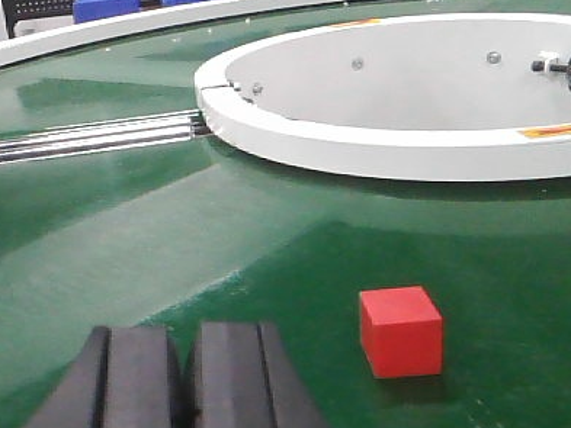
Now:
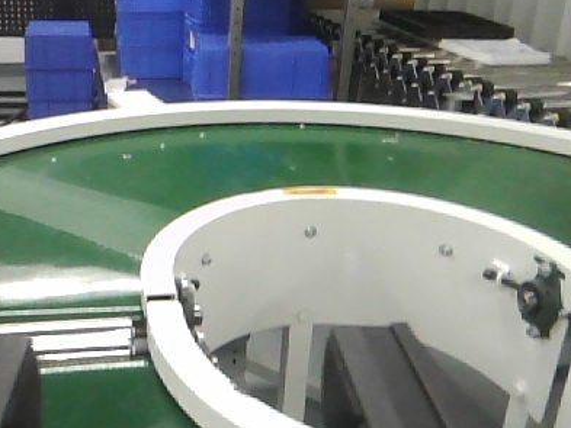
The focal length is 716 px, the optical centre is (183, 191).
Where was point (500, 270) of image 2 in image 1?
[547, 59]
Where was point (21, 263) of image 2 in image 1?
[84, 102]
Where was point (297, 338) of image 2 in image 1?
hidden
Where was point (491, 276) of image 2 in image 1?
[539, 67]
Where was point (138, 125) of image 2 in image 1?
[185, 19]
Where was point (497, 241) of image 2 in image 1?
[542, 32]
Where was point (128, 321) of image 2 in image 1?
[187, 118]
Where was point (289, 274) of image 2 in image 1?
[341, 108]
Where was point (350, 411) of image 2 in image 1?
on the gripper
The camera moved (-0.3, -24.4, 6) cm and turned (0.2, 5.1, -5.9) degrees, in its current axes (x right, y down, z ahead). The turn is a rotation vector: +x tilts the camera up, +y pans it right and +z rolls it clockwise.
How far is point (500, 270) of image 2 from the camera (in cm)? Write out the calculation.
In image 1: (547, 59)
Lens distortion: small
Without the rotation = (547, 59) rotated by (-0.2, -5.1, 5.9) degrees = (481, 100)
Shift in y = 100 - 270 = -170 px
Pixels from centre = 100 - 191 = -91 px
Depth = (focal length * move down - pixels from centre * move ahead) / shift = (716 * (-24.4) - (-91) * 6) / (-170) = (-17470.4 - (-546)) / (-170) = -16924.4 / (-170) = 99.6 cm
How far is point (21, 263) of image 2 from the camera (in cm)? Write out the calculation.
In image 1: (84, 102)
Lens distortion: small
Without the rotation = (84, 102) rotated by (-0.2, -5.1, 5.9) degrees = (28, 90)
Shift in y = 90 - 263 = -173 px
Pixels from centre = 90 - 191 = -101 px
Depth = (focal length * move down - pixels from centre * move ahead) / shift = (716 * (-24.4) - (-101) * 6) / (-173) = (-17470.4 - (-606)) / (-173) = -16864.4 / (-173) = 97.5 cm
